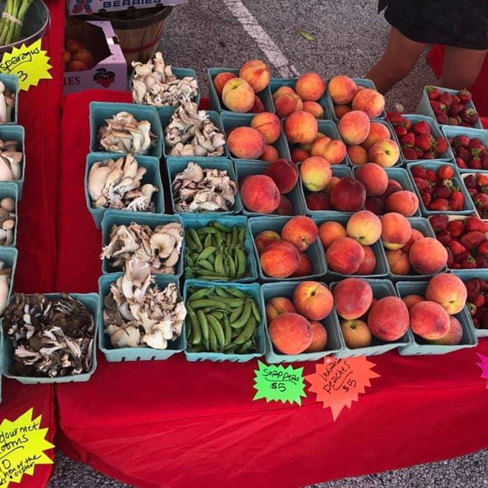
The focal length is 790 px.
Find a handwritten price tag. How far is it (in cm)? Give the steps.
Location: (340, 381)
Edge pixels: (313, 392), (375, 364)
Size in the image = sqrt((375 - 313)**2 + (392 - 364)**2) = 68 px
Real size ~ 11.6 cm
Distance = focal length * real size / size in the image = 790 * 11.6 / 68 = 134.8 cm
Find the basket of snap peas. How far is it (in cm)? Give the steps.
Location: (224, 321)
Edge pixels: (186, 280), (257, 357)
Size in the image = sqrt((257 - 186)**2 + (357 - 280)**2) = 105 px
Real size ~ 17.4 cm
Distance = focal length * real size / size in the image = 790 * 17.4 / 105 = 130.9 cm
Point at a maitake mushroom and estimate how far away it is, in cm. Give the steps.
Location: (49, 335)
Edge pixels: (5, 314), (92, 357)
Size in the image = sqrt((92 - 5)**2 + (357 - 314)**2) = 97 px
Real size ~ 14.9 cm
Distance = focal length * real size / size in the image = 790 * 14.9 / 97 = 121.4 cm
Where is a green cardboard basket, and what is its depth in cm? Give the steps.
Location: (135, 351)
Edge pixels: (113, 273), (148, 360)
Size in the image = sqrt((148 - 113)**2 + (360 - 273)**2) = 94 px
Real size ~ 15.1 cm
Distance = focal length * real size / size in the image = 790 * 15.1 / 94 = 126.9 cm
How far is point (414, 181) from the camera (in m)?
1.619
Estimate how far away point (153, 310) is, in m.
1.252
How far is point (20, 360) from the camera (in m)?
1.197
